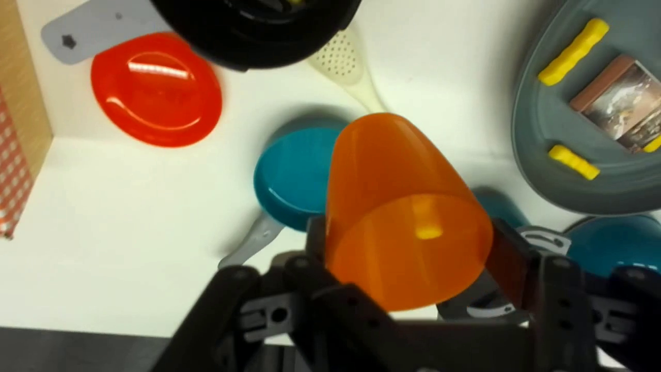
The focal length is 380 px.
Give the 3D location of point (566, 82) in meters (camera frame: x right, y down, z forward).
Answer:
(0.189, -0.084, 0.306)

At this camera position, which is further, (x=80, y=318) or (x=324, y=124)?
(x=80, y=318)

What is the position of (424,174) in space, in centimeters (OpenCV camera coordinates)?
(3.6, -0.4, 14.7)

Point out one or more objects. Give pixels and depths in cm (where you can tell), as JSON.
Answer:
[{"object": "red dish", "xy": [157, 93], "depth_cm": 29.8}, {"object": "orange cup", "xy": [385, 155], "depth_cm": 16.1}, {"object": "checked basket", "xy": [10, 171]}, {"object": "pot", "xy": [248, 59], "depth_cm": 21.4}, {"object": "plate", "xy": [609, 194], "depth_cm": 36.1}]

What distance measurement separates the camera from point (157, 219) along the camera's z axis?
0.381 meters

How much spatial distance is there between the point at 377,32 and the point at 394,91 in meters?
0.050

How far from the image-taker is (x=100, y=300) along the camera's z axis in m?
0.449

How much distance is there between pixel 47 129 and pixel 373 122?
11.21 inches

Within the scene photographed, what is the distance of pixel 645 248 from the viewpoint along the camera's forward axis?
35.9cm

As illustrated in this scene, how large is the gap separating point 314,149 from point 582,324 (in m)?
0.267

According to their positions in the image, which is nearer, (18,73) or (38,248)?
(18,73)

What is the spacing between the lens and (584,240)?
0.391m

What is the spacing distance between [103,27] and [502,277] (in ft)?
0.750

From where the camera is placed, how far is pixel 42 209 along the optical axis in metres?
0.368

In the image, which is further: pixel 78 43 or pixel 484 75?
pixel 484 75

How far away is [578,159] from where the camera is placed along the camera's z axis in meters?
0.339

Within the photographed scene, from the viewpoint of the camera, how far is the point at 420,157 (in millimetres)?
158

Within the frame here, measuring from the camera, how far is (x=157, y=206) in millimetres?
372
